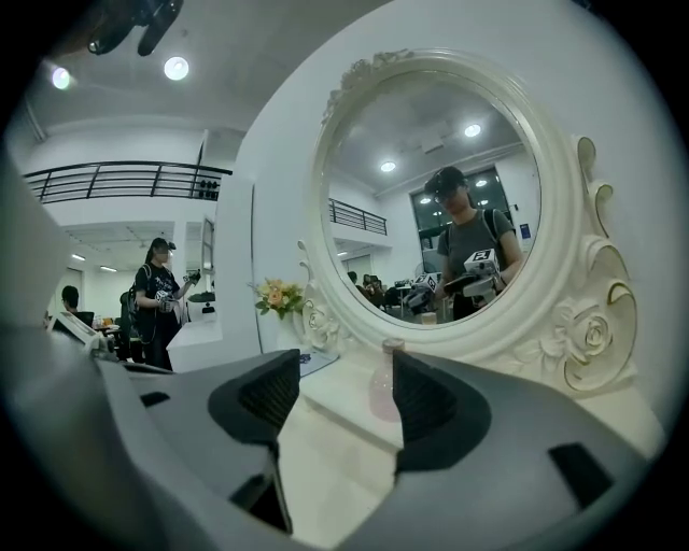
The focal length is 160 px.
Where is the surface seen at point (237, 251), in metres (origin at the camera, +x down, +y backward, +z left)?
(-0.154, -0.971, 0.714)

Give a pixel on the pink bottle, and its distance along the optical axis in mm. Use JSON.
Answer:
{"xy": [384, 380], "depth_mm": 188}

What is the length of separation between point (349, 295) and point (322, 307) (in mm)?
88

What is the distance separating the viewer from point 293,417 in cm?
27.3

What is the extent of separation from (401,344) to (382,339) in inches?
2.93

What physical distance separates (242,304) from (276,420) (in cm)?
111.0

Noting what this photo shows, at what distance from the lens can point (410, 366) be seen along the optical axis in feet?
0.236

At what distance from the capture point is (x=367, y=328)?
0.944 ft

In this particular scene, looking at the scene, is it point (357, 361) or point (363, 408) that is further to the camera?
point (357, 361)

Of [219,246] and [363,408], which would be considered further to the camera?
[219,246]

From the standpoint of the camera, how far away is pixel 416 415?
6.1cm

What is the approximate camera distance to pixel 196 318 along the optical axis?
1.609m

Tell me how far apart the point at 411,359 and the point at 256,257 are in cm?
107.2

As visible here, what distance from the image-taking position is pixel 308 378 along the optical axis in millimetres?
294

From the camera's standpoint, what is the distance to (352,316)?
0.315 meters

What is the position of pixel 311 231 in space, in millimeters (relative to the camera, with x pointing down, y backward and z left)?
(-113, -420, 86)

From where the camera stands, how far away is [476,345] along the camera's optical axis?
0.540 feet

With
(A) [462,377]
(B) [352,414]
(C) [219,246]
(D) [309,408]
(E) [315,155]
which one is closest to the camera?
(A) [462,377]
